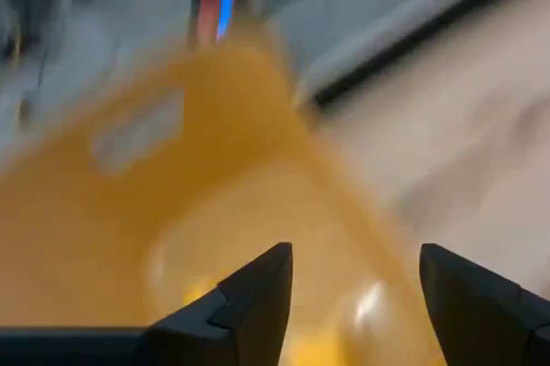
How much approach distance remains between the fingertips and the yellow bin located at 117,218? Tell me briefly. About 132 millimetres.
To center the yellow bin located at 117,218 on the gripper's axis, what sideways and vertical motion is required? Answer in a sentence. It's 159 millimetres to the left and 42 millimetres down.
